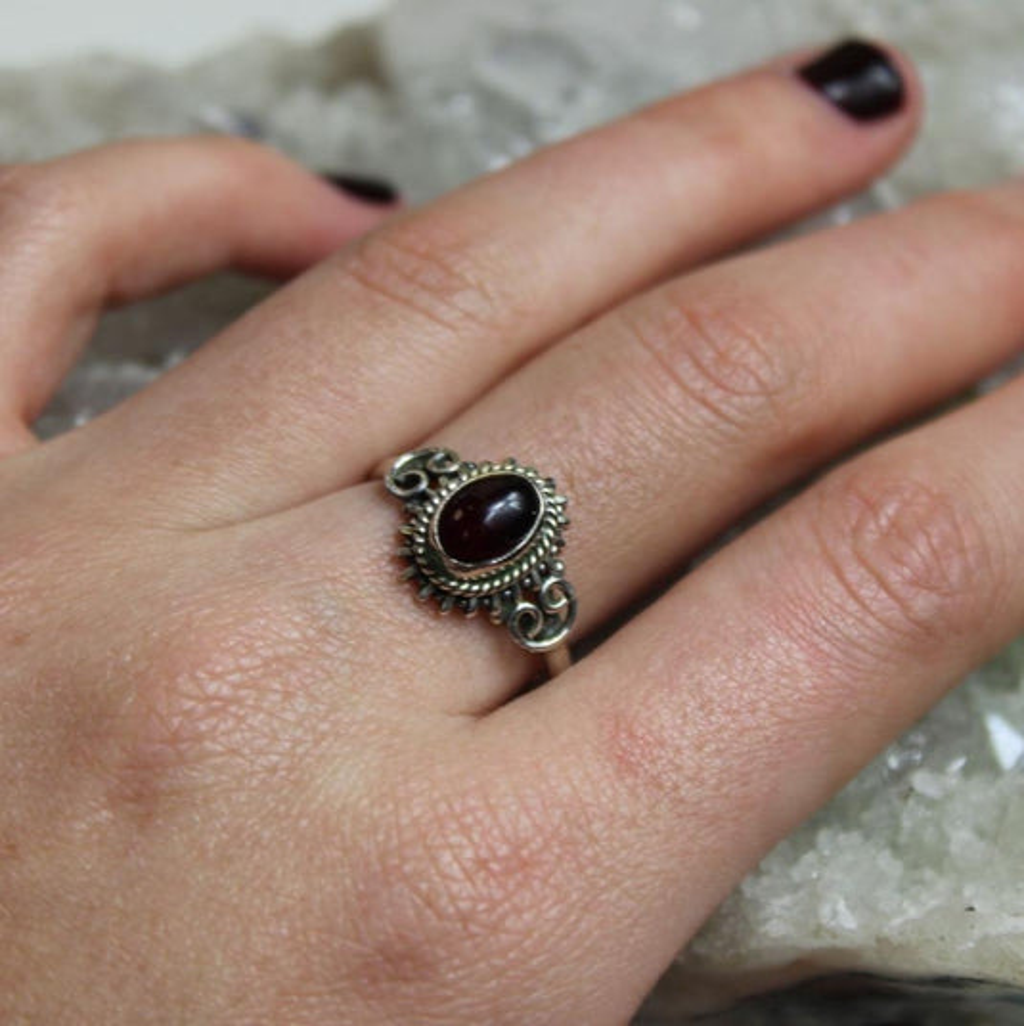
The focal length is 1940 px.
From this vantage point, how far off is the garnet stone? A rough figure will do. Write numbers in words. Five inches.
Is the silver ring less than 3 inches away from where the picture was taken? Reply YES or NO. NO.
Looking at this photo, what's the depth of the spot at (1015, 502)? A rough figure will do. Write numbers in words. Six inches.
